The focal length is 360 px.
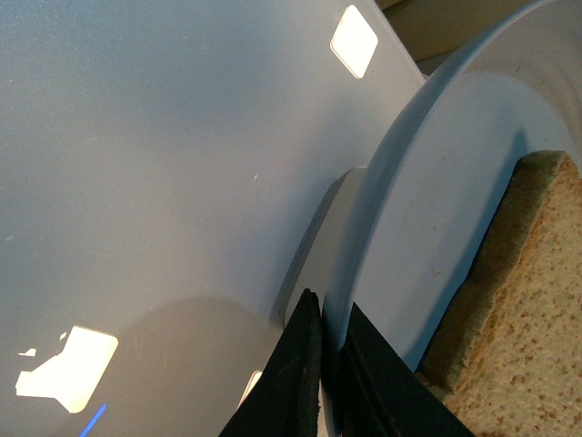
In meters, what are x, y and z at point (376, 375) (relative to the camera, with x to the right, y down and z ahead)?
(0.016, 0.029, 0.069)

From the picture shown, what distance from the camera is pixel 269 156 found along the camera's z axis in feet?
1.34

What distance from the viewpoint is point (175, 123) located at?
34.4 centimetres

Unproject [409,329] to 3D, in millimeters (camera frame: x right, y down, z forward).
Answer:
(43, 38, 130)

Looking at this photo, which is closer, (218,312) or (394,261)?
(394,261)

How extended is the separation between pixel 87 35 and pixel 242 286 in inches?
10.52

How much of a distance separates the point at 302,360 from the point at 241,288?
1.082ft

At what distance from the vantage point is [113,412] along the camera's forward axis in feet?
1.05

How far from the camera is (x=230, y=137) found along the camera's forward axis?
1.243 feet

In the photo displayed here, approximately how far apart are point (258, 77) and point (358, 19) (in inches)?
7.44

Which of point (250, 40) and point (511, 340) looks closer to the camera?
point (511, 340)

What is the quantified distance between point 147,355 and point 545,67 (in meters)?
0.35

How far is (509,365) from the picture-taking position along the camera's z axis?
130 millimetres

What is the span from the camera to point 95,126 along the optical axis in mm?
301

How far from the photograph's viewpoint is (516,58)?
12.8 cm

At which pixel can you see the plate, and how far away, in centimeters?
(436,228), 12.8 centimeters

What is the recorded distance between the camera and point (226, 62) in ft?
1.22

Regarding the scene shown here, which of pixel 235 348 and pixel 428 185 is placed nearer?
pixel 428 185
